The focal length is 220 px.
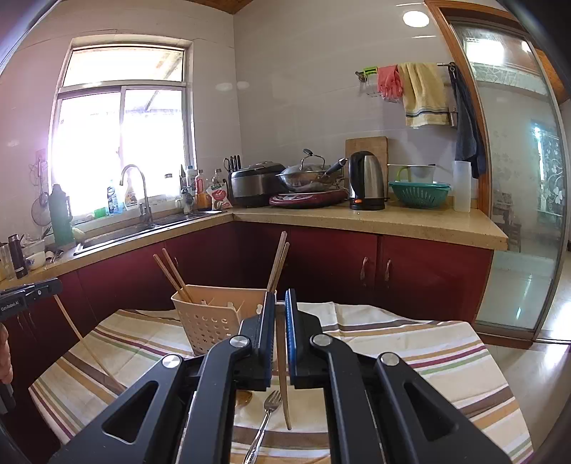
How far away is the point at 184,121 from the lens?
143.4 centimetres

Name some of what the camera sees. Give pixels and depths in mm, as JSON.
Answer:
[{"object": "beige perforated utensil basket", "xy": [211, 321], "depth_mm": 337}, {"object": "gold spoon", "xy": [243, 396], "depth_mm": 294}, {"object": "fork", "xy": [265, 417], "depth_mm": 254}, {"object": "green colander", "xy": [419, 192], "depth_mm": 726}]

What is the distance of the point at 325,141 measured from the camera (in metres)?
1.24

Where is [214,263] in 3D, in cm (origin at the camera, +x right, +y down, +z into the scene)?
(-31.3, 9.1, 103.6)

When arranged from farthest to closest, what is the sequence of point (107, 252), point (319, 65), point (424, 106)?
point (319, 65) → point (424, 106) → point (107, 252)

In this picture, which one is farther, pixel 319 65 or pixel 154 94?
pixel 154 94

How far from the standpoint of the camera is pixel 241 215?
104.0 centimetres

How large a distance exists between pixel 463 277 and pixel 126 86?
2.14 meters

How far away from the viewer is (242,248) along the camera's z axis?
3.634ft

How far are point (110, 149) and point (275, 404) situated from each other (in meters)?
1.64

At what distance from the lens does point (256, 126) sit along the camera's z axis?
5.213ft

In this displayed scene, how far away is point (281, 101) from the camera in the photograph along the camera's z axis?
1.36 m

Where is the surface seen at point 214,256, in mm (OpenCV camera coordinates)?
(-311, 59, 1032)

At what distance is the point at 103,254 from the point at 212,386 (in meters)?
0.85

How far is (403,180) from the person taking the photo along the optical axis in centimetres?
82.7

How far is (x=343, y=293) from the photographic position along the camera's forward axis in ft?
2.49

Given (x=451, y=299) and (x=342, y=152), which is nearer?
(x=451, y=299)

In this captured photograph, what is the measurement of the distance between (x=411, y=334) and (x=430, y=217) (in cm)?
42.4
